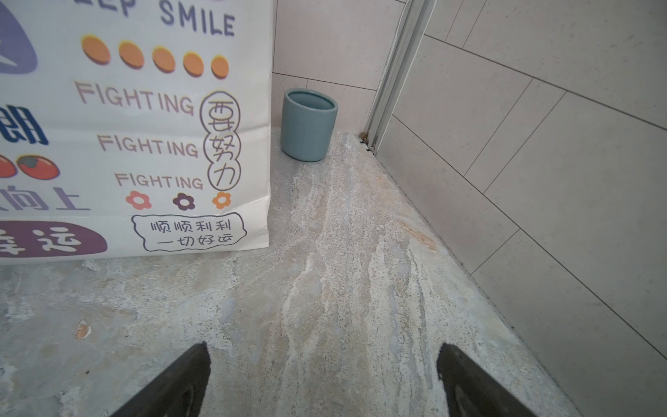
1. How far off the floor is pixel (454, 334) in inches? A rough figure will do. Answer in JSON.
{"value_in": 0}
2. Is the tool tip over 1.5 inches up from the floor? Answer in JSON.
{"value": true}
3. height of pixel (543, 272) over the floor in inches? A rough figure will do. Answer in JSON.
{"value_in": 1}
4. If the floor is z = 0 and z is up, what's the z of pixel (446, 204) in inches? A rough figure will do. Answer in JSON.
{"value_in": 0}
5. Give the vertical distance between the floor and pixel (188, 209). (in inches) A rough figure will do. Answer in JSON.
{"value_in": 2}
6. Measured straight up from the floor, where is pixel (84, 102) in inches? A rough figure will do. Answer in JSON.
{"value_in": 5}
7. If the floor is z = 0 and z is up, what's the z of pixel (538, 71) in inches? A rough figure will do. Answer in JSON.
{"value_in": 7}
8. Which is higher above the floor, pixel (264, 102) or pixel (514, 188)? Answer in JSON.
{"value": "pixel (264, 102)"}
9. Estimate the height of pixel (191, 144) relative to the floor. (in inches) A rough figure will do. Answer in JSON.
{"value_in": 4}
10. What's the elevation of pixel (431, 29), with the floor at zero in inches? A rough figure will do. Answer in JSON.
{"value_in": 7}
